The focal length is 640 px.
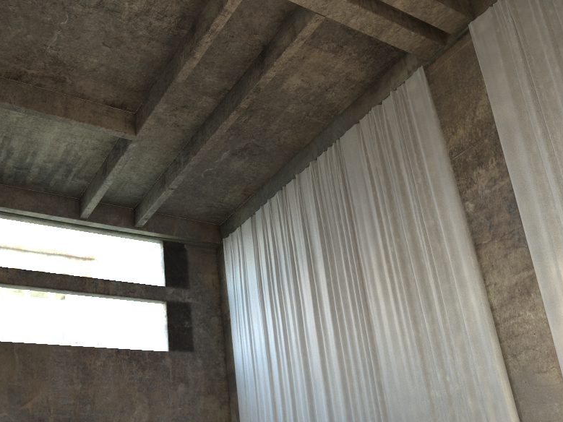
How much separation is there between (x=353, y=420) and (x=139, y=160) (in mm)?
7612

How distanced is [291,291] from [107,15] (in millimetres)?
6782

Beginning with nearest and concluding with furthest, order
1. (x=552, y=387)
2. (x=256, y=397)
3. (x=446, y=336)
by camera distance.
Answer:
(x=552, y=387) → (x=446, y=336) → (x=256, y=397)

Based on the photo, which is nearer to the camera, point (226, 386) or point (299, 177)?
point (299, 177)

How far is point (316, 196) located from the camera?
1422cm

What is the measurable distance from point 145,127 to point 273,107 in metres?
2.72

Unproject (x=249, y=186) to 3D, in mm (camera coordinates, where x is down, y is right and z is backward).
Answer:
(-603, -817, -16516)

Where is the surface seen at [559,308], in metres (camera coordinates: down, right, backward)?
(1.35, 3.88, -8.79)

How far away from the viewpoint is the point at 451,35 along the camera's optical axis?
1188cm

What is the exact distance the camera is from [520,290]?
9.55m

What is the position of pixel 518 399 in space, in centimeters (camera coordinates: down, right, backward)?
(279, 352, -917)

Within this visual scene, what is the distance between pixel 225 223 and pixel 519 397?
1039cm

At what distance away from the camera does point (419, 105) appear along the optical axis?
12.0 metres

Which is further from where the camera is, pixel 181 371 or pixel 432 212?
pixel 181 371

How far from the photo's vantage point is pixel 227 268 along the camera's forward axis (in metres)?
17.0

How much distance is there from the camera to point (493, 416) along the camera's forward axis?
364 inches

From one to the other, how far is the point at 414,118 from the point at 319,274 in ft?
12.5

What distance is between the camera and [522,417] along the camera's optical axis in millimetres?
9051

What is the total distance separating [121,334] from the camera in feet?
136

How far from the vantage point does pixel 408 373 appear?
1085 centimetres

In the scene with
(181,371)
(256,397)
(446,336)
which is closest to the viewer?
(446,336)

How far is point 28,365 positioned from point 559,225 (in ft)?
36.3

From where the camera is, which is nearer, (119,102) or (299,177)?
(119,102)
